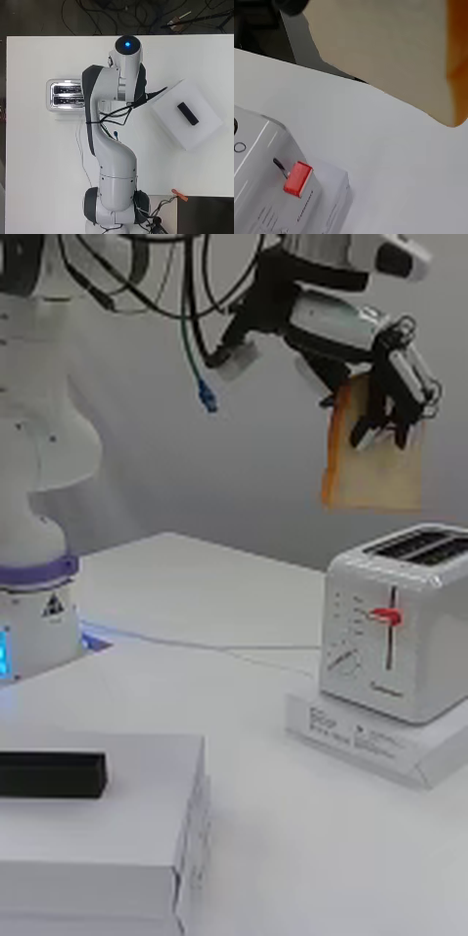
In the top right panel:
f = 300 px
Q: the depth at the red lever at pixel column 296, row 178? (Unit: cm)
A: Approx. 32.3 cm.
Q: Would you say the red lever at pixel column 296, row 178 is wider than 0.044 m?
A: No.
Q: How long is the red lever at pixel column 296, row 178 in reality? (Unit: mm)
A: Approx. 36 mm.
